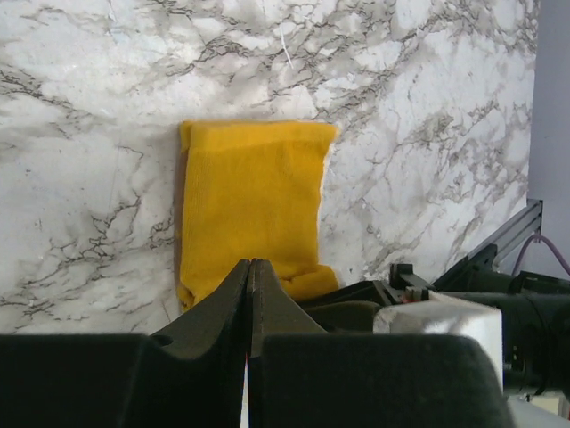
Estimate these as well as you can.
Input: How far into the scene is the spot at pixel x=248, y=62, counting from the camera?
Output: 27.3 centimeters
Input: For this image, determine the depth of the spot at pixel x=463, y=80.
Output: 49.6 centimeters
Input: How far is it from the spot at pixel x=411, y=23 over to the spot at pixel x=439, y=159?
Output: 16.4 centimeters
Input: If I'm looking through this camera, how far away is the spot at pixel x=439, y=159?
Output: 48.4 centimeters
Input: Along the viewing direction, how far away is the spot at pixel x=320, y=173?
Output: 32.3 centimeters
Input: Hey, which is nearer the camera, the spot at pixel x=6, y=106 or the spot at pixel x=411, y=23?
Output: the spot at pixel x=6, y=106
